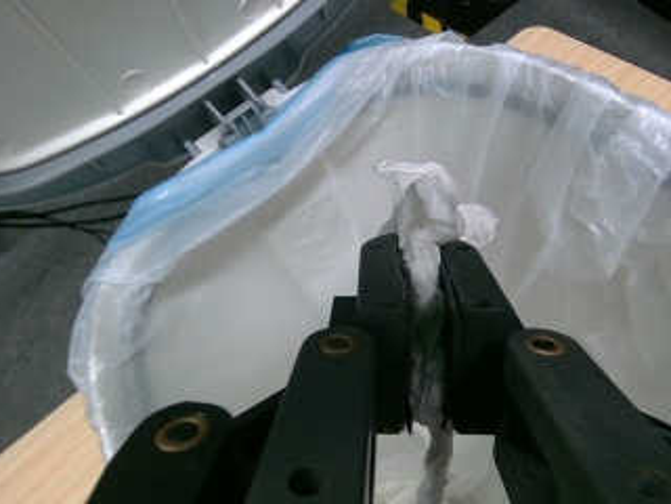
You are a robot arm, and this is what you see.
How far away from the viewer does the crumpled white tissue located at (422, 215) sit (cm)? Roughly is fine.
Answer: Roughly 11 cm.
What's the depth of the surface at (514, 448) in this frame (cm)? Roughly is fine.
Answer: Roughly 7 cm.
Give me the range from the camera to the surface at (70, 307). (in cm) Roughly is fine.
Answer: Roughly 126 cm.
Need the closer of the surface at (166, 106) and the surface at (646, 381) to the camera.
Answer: The surface at (166, 106).
